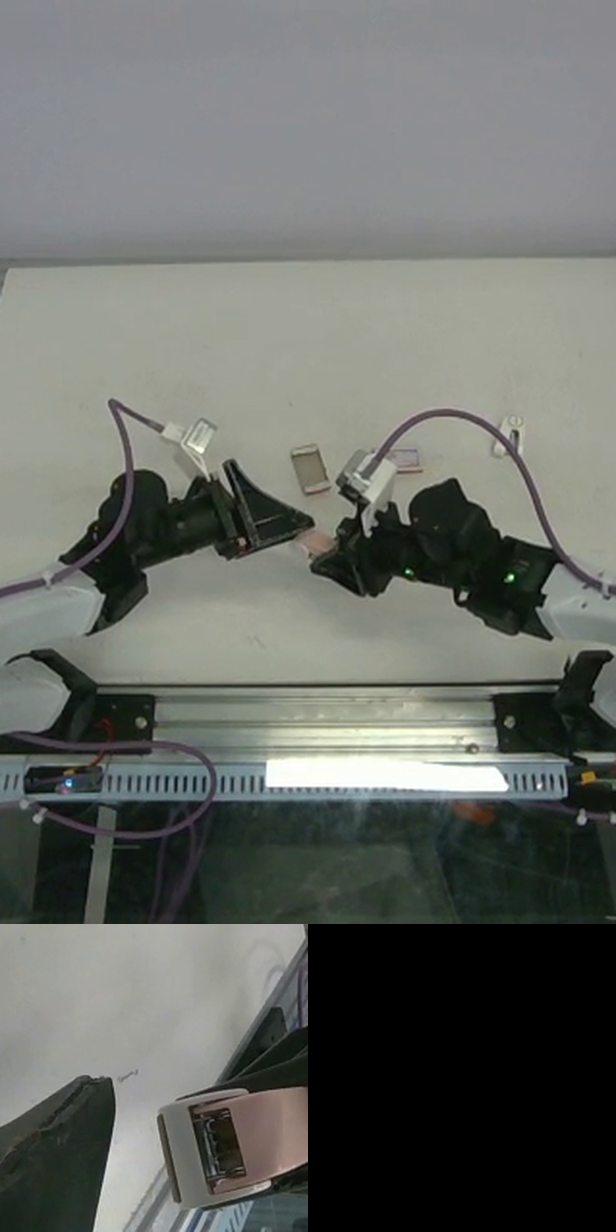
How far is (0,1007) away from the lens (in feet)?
0.86

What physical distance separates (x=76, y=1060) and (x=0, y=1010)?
5.8 cm

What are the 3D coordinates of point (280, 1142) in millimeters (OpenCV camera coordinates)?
(34, 17, 156)

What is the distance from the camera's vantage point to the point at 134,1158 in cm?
35.6

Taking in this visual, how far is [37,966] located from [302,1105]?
16.4 cm

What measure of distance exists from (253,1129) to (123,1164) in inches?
7.88

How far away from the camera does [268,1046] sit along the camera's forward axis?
1.818 feet

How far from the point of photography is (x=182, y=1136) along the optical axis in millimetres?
154

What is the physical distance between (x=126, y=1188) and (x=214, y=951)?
0.21 meters

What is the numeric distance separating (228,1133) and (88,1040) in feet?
0.58

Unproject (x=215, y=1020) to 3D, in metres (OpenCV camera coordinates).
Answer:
(0.050, -0.046, 0.464)

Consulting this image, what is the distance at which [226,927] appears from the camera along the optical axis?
488 mm

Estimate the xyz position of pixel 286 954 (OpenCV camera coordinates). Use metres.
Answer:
(0.150, -0.140, 0.638)

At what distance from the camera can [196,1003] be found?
435 millimetres

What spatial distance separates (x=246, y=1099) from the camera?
0.15 metres

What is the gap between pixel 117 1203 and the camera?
34.1 centimetres

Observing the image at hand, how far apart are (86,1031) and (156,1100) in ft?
0.27

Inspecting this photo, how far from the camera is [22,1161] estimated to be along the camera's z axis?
0.09 meters
